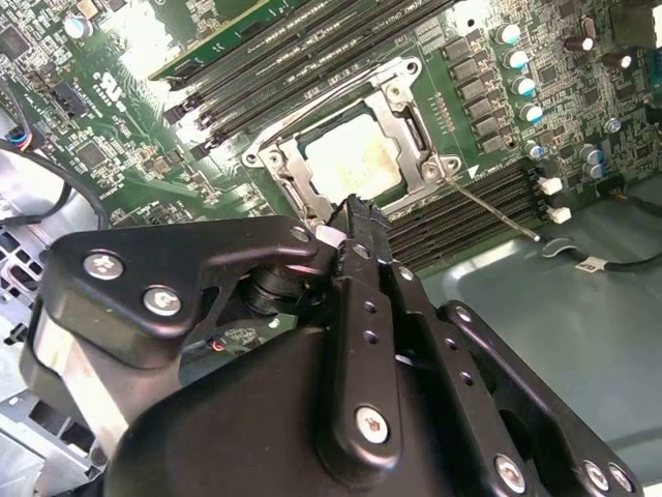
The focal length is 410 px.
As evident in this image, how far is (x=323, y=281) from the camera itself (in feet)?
0.372

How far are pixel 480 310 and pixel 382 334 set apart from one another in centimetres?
15.8

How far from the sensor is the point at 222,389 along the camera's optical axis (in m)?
0.064

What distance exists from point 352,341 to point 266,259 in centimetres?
3.3

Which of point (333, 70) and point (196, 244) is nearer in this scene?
point (196, 244)

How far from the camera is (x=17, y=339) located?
17.8cm

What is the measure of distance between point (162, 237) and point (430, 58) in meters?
0.165

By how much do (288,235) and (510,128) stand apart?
159 mm

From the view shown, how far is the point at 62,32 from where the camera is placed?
19.0 centimetres

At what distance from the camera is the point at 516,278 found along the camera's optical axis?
0.230 metres

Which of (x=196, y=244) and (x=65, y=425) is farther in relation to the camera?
(x=65, y=425)

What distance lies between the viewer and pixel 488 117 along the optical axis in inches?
8.12

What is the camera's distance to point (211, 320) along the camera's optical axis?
95mm

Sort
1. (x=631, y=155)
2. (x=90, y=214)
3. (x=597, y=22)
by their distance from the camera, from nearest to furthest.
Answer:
1. (x=597, y=22)
2. (x=631, y=155)
3. (x=90, y=214)

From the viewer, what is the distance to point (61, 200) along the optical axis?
0.772ft

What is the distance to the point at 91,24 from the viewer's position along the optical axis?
187 mm

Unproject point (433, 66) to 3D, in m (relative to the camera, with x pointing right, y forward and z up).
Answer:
(0.051, 0.198, 0.087)

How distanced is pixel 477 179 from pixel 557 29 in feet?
0.258

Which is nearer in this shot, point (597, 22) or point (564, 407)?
point (564, 407)

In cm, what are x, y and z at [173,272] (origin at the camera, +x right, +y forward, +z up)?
(-2.9, 7.7, -0.5)

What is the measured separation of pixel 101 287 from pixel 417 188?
7.25 inches

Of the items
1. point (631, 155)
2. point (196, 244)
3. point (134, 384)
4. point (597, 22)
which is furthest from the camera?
point (631, 155)

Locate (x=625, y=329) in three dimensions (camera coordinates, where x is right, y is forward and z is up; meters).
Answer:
(0.129, 0.176, -0.036)
